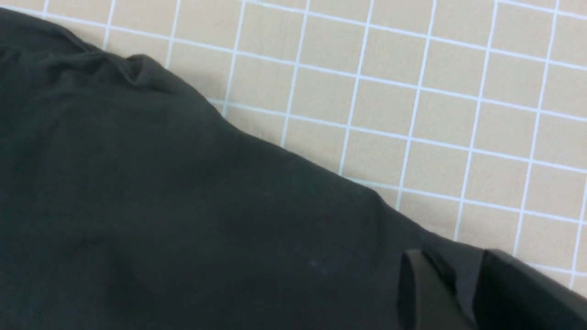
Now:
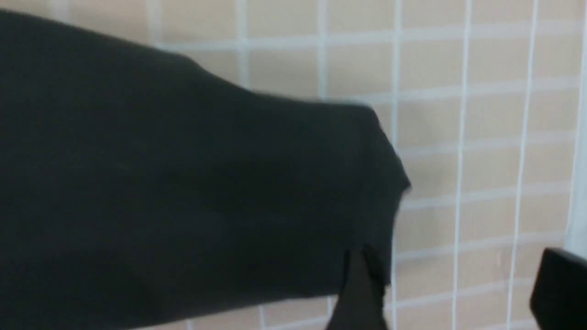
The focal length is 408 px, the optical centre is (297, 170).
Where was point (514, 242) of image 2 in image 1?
out of view
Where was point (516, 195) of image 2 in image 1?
out of view
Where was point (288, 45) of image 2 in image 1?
[435, 197]
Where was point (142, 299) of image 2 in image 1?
out of view
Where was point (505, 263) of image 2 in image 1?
out of view
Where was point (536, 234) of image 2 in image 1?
out of view
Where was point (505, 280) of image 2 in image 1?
out of view
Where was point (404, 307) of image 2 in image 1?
out of view
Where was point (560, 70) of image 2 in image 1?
out of view
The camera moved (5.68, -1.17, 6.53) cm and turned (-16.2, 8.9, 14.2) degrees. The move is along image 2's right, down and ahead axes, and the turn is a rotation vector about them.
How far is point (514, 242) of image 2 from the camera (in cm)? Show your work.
Match in image 1: out of view, so can't triangulate
Depth by eye ≈ 32.5 cm
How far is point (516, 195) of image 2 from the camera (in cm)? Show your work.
Match in image 1: out of view, so can't triangulate
Depth by eye ≈ 31.7 cm
